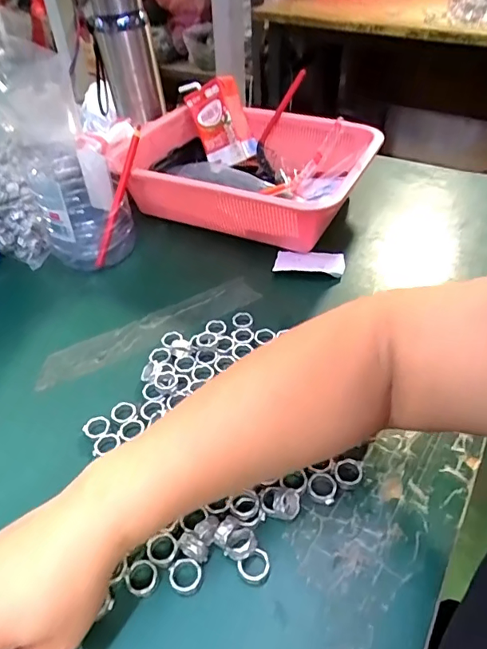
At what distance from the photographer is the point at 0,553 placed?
0.803ft

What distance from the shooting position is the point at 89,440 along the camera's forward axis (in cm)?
37.6

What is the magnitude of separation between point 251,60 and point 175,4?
1.145 ft

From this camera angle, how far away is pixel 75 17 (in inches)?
27.94

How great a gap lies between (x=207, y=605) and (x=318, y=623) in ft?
0.219

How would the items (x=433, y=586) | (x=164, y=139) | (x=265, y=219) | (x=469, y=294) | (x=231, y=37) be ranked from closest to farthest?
(x=469, y=294), (x=433, y=586), (x=265, y=219), (x=231, y=37), (x=164, y=139)

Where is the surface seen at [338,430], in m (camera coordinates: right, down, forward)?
(0.057, 0.063, 0.281)

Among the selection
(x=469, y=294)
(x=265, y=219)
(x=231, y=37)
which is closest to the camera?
(x=469, y=294)

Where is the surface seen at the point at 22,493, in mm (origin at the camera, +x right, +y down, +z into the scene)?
(-166, 127, 356)

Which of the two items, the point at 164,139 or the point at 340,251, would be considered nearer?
the point at 340,251

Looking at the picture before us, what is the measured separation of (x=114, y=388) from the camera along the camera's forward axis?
0.414 m

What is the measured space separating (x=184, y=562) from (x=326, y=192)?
45.6 centimetres

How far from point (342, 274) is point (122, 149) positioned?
0.313 metres

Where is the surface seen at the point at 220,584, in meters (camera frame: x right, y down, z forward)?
(-0.014, 0.163, 0.297)

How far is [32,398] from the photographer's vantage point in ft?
1.362

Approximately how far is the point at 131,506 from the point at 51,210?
36.1cm

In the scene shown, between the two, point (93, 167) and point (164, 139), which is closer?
point (93, 167)

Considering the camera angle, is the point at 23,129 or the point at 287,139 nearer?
the point at 23,129

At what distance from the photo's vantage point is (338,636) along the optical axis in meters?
0.275

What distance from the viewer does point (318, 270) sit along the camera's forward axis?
0.509 metres

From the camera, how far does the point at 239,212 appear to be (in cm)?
51.5

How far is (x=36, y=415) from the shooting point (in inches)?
15.81

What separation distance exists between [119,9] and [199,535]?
0.595 metres
